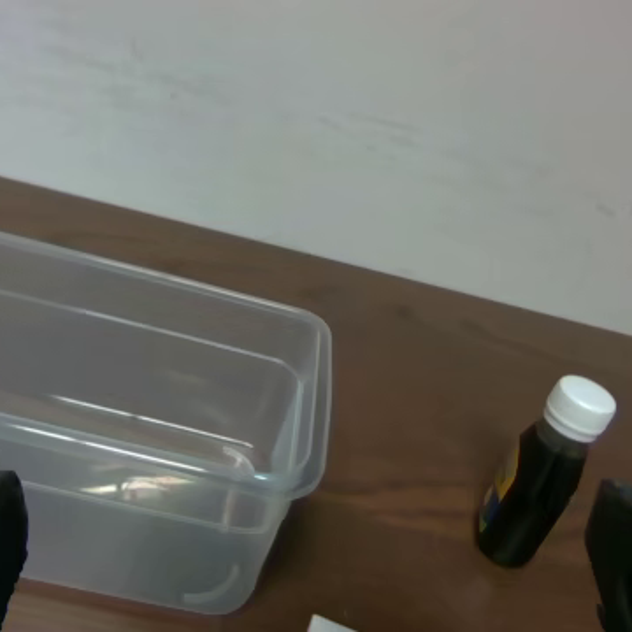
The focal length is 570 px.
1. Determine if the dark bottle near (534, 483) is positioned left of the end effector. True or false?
False.
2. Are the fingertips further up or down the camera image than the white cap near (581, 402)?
Down.
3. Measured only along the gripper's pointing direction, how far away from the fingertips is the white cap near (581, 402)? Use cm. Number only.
16.4
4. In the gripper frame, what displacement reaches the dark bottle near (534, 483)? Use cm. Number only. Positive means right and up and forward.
11.8, -13.2, 16.1
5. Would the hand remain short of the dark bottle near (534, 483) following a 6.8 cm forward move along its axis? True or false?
True.
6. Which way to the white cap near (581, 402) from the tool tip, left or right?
right
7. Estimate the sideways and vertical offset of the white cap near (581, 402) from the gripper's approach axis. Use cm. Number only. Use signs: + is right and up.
13.4, -8.4
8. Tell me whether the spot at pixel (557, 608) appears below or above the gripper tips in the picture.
Below.
